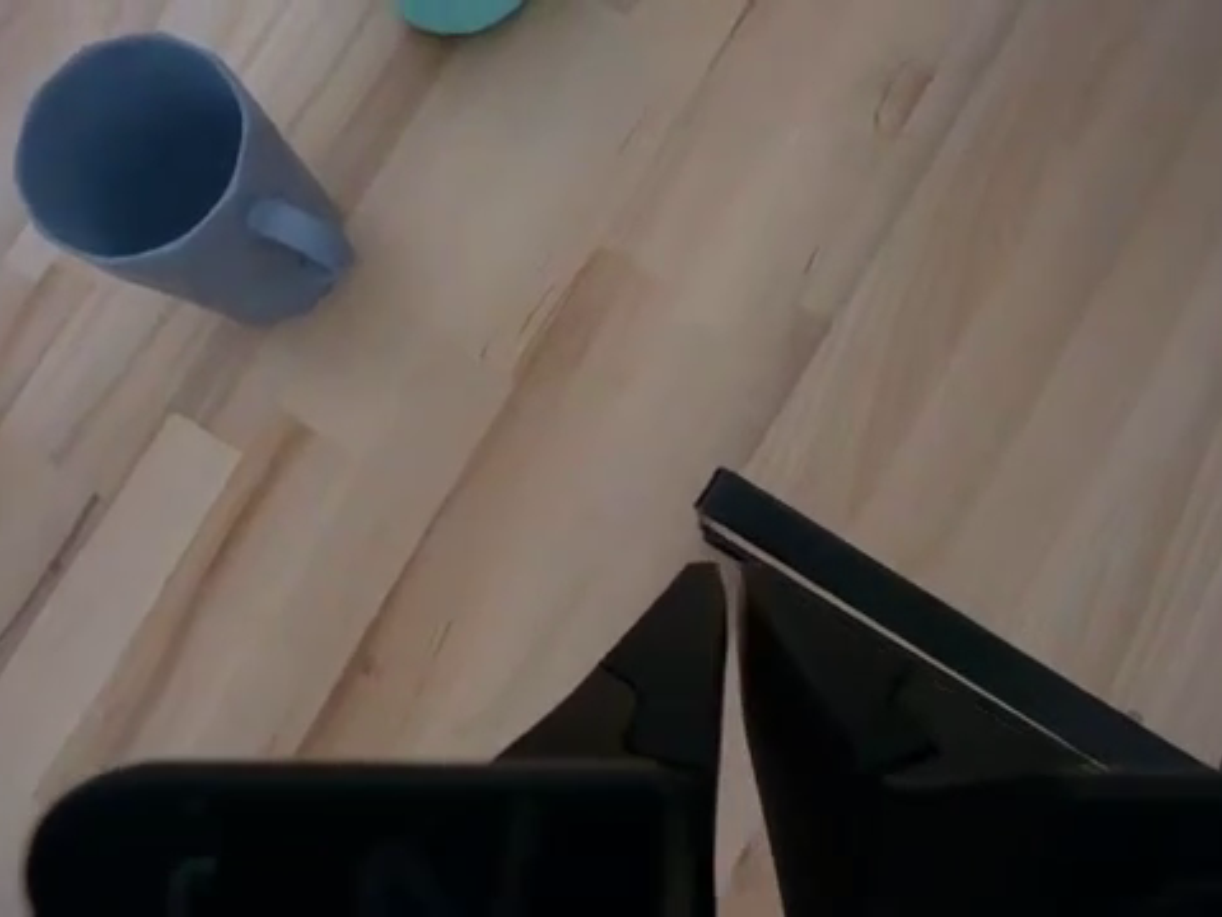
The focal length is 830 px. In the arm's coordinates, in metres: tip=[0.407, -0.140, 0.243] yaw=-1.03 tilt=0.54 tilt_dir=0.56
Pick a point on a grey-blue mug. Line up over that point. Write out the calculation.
Grey-blue mug: at (169, 179)
Spot straight below the gripper: (690, 620)
Gap right in the image ≈ -0.223 m
Gap up in the image ≈ 0.186 m
Image right, in the arm's axes = (cos(yaw), sin(yaw)) = (cos(-1.03), sin(-1.03)) = (0.515, -0.857)
Image up, in the arm's axes = (-sin(yaw), cos(yaw)) = (0.857, 0.515)
Move = gap right × image right + gap up × image up = -0.223 × (0.515, -0.857) + 0.186 × (0.857, 0.515) = (0.045, 0.287) m
Target = tip + move = (0.407, -0.140) + (0.045, 0.287) = (0.452, 0.147) m
Length of the move = √(0.045² + 0.287²) = 0.291 m
Lined up before the move (within 0.02 m)? 0.291 ≥ 0.02, so no
